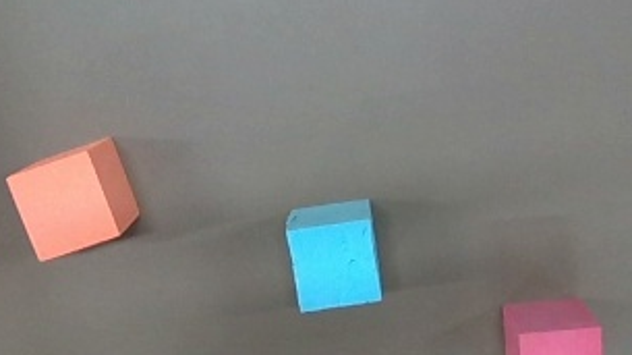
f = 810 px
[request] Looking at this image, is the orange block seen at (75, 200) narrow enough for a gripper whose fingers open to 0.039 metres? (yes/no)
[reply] No
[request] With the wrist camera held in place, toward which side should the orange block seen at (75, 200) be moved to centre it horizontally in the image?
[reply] right
